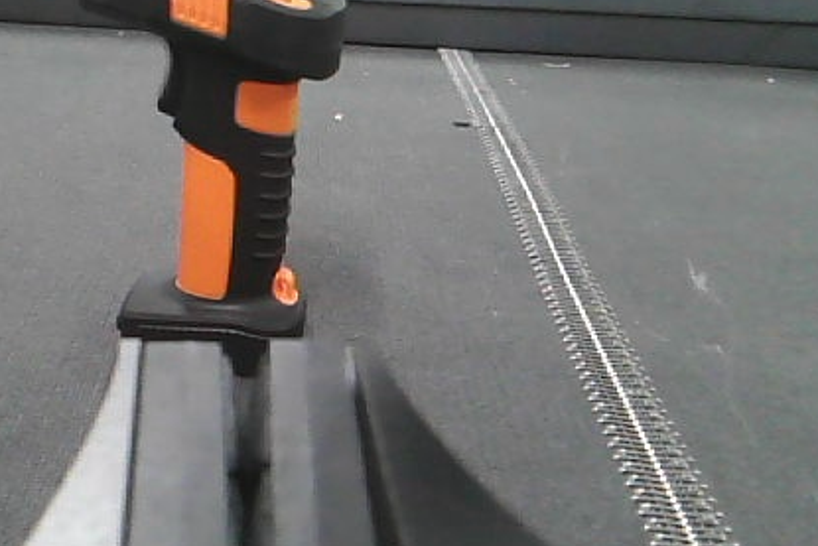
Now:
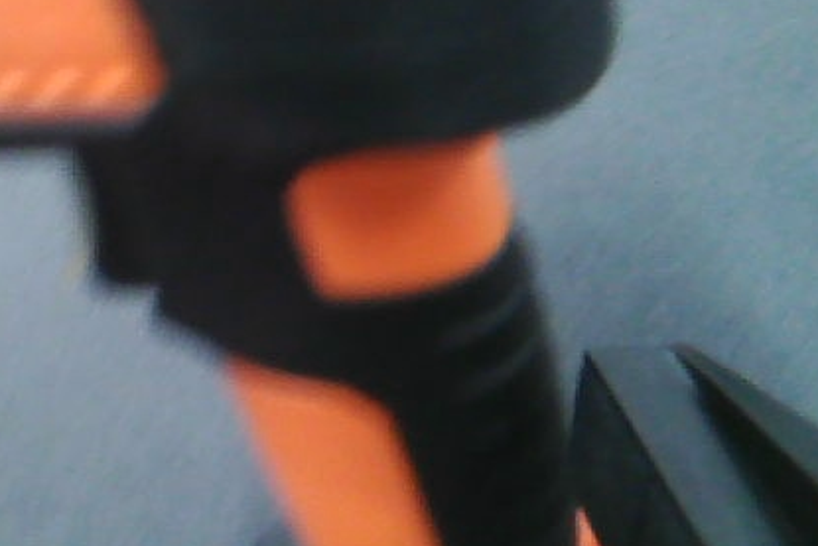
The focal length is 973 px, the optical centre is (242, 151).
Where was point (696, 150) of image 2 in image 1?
[388, 228]
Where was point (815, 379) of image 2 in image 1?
[391, 303]
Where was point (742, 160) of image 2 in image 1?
[405, 236]
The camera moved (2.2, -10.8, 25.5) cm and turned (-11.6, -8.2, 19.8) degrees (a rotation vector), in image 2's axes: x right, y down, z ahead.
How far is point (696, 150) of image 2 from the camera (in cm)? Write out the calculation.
In image 1: (388, 228)
Lens distortion: small
Corrected for the turn = (388, 228) rotated by (11.6, 8.2, -19.8) degrees = (518, -48)
Parallax in y = -48 - 150 = -198 px
Pixels from centre = -48 - 151 = -199 px
Depth = (focal length * move down - pixels from centre * move ahead) / parallax = (973 * (-10.8) - (-199) * 25.5) / (-198) = (-10508.4 - (-5074.5)) / (-198) = -5433.9 / (-198) = 27.4 cm
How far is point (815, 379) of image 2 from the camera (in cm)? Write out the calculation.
In image 1: (391, 303)
Lens distortion: small
Corrected for the turn = (391, 303) rotated by (11.6, 8.2, -19.8) degrees = (544, 25)
Parallax in y = 25 - 379 = -354 px
Pixels from centre = 25 - 151 = -126 px
Depth = (focal length * move down - pixels from centre * move ahead) / parallax = (973 * (-10.8) - (-126) * 25.5) / (-354) = (-10508.4 - (-3213)) / (-354) = -7295.4 / (-354) = 20.6 cm
